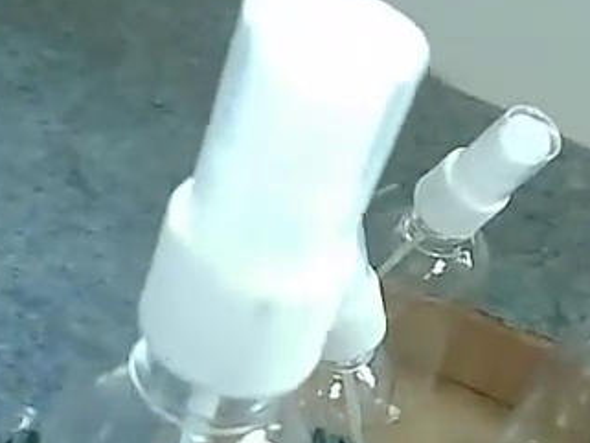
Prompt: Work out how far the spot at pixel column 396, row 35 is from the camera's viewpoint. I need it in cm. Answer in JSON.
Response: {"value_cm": 8.6}

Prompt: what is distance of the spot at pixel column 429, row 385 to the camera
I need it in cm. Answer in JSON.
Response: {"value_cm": 32.5}

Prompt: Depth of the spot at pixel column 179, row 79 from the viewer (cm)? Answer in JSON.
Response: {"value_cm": 45.2}

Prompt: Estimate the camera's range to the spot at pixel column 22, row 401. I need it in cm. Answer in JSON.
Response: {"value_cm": 30.5}

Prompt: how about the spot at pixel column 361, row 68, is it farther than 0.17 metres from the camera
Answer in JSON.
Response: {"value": false}

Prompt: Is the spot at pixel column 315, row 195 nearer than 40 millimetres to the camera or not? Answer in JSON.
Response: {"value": false}

